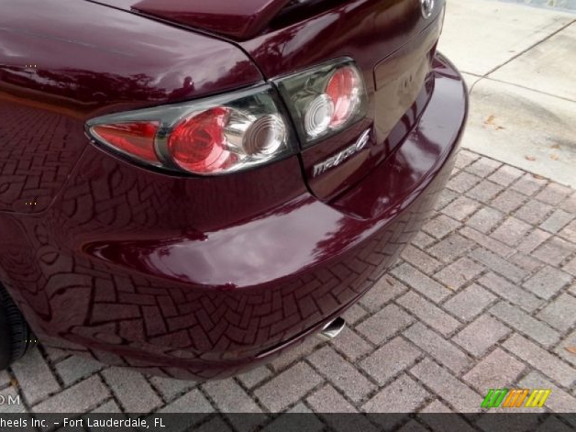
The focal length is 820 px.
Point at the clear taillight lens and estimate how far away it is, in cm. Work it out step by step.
Pixel: (201, 134)
Endpoints: (94, 138), (287, 130)
Size in the image = √((287 − 94)² + (138 − 130)²) = 193 px
True size ≈ 39.9 cm
Distance from the camera = focal length × true size / size in the image = 820 × 39.9 / 193 = 169.5 cm
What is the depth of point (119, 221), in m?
1.753
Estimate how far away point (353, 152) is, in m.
1.943
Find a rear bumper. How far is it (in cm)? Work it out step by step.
Pixel: (216, 265)
Endpoints: (21, 305), (443, 184)
Size in the image = √((443 − 21)² + (305 − 184)²) = 439 px
True size ≈ 98.3 cm
Distance from the camera = focal length × true size / size in the image = 820 × 98.3 / 439 = 183.6 cm
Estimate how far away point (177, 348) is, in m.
1.841
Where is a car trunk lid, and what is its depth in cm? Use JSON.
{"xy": [306, 16], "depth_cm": 177.2}
